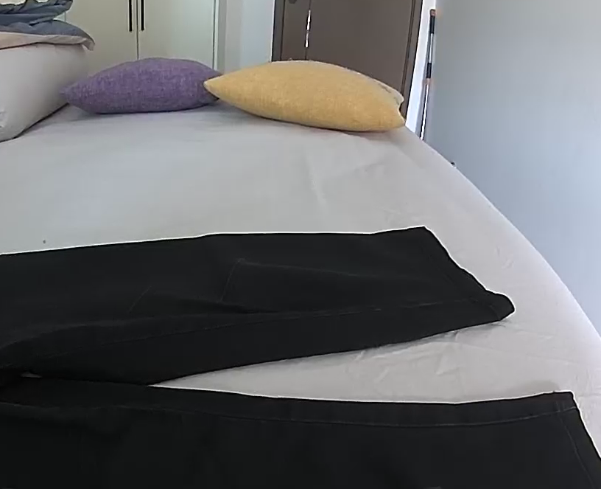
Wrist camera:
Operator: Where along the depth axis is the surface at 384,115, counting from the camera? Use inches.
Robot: About 43.8 inches.
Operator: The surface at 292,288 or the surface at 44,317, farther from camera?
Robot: The farther one is the surface at 292,288.
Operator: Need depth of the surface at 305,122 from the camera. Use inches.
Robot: Approximately 43.9 inches.
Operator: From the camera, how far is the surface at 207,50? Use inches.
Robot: It's roughly 124.9 inches from the lens.
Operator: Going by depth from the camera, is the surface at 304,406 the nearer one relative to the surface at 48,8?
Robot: Yes
